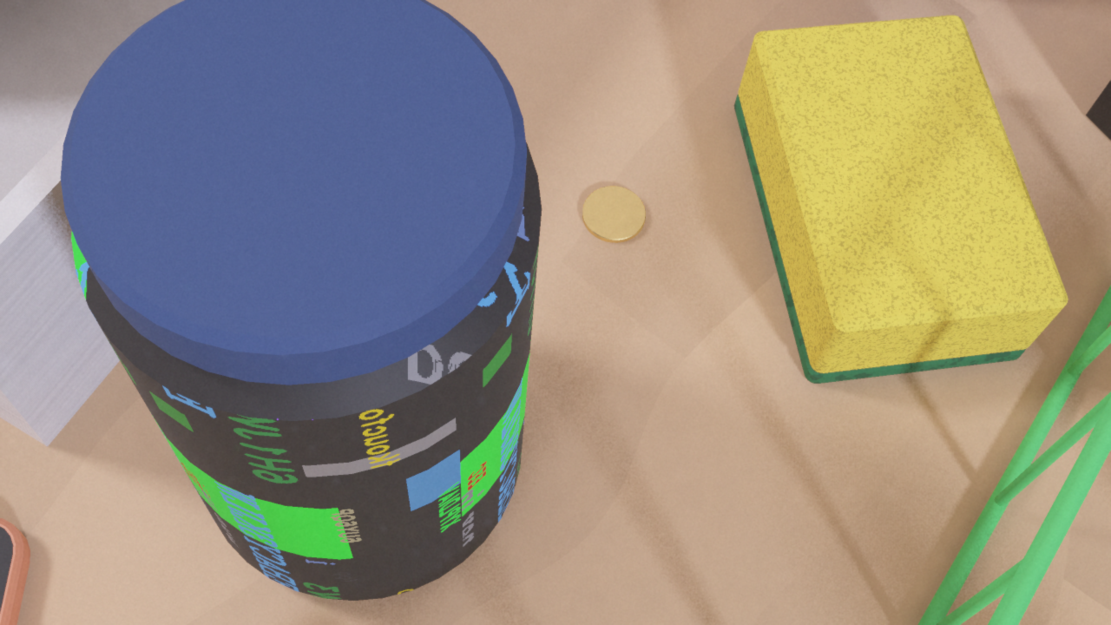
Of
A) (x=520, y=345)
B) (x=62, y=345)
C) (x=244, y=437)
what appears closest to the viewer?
(x=244, y=437)

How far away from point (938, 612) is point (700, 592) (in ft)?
0.191

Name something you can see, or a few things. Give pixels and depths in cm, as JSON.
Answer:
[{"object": "jar", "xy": [317, 275], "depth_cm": 19.5}, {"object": "sponge", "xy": [892, 200], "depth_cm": 33.3}]

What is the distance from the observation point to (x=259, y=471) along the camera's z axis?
22.9cm

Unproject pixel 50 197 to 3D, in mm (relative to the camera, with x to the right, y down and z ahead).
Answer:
(-109, -25, 274)

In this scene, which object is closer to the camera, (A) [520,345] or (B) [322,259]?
(B) [322,259]

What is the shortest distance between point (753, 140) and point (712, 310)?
53 mm

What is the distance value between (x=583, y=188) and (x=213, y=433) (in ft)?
0.578

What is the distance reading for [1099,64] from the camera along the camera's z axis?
0.402 meters

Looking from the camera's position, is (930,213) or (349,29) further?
(930,213)

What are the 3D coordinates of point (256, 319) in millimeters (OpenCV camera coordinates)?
(-45, 1, 191)

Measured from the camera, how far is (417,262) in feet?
0.646

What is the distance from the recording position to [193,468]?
0.819 ft

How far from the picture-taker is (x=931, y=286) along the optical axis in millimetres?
321

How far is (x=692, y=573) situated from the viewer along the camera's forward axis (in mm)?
319

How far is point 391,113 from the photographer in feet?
0.688

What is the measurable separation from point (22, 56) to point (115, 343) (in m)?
0.205

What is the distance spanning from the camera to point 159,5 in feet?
1.276
